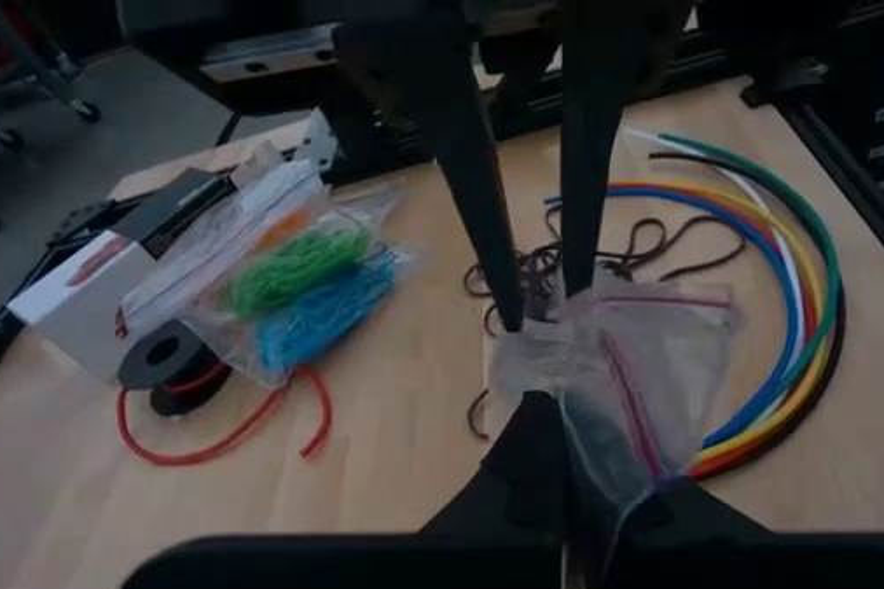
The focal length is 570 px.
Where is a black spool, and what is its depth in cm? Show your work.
Pixel: (170, 360)
Opposite edges: (150, 393), (201, 342)
Apparent size = sqrt((201 - 150)^2 + (393 - 342)^2) = 72 px
Actual size ≈ 4.6 cm
Depth = focal length * actual size / apparent size = 570 * 4.6 / 72 = 36.4 cm
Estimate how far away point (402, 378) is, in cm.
36.7
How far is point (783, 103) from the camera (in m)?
0.454
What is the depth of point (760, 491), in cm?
25.9
